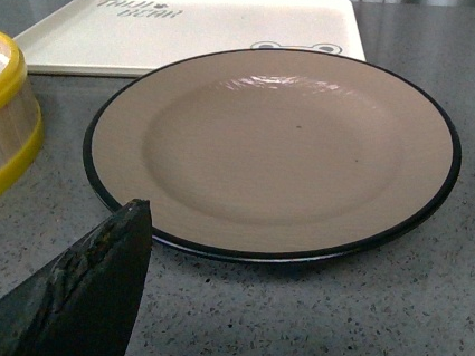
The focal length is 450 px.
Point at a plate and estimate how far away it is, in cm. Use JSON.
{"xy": [267, 155], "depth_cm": 30.0}
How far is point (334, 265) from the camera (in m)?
0.238
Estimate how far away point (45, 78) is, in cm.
43.0
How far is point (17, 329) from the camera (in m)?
0.062
